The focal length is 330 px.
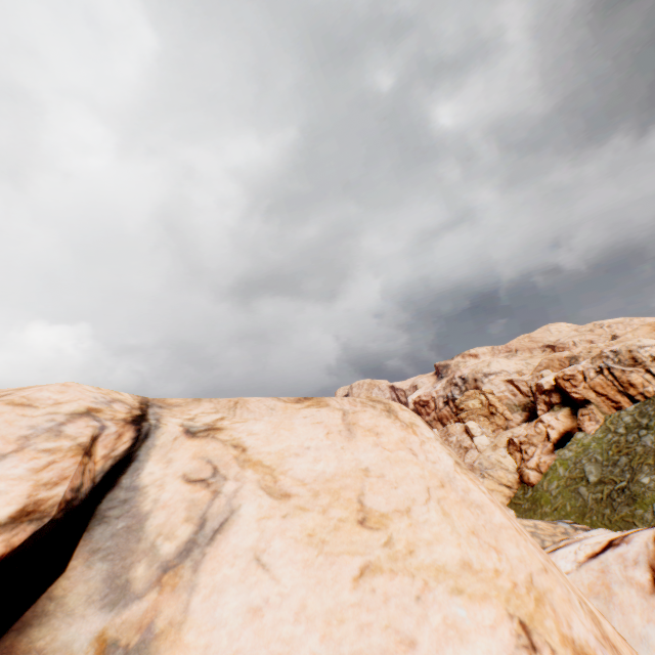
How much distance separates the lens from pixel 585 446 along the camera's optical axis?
32594 mm

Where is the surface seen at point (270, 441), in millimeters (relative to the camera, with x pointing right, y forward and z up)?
(-1105, 6371, -2220)

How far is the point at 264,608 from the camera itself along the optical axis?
402cm

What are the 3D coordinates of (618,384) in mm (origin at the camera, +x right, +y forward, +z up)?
(30228, 34000, -5897)

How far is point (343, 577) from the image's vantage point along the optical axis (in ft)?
14.8

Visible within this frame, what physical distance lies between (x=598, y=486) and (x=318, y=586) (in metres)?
35.0

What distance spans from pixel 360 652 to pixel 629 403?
4232 cm

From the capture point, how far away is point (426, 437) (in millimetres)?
8203

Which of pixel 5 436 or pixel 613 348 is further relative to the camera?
pixel 613 348

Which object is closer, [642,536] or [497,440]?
[642,536]

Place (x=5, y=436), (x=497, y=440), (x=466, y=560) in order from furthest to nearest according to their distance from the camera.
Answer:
1. (x=497, y=440)
2. (x=466, y=560)
3. (x=5, y=436)

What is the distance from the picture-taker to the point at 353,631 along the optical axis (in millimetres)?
4012

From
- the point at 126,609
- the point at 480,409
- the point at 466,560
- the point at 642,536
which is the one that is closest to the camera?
the point at 126,609

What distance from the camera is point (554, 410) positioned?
1512 inches

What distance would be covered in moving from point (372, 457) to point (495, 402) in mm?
47536

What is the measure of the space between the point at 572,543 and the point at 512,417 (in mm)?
42726

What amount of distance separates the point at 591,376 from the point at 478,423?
15697mm

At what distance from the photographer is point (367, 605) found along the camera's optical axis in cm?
429

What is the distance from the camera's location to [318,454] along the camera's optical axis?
6.40 meters

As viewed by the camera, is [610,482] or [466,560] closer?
[466,560]

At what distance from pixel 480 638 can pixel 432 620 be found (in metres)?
0.64

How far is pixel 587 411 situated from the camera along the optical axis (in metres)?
35.2

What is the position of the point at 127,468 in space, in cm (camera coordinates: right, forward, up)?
(-305, 500, -215)
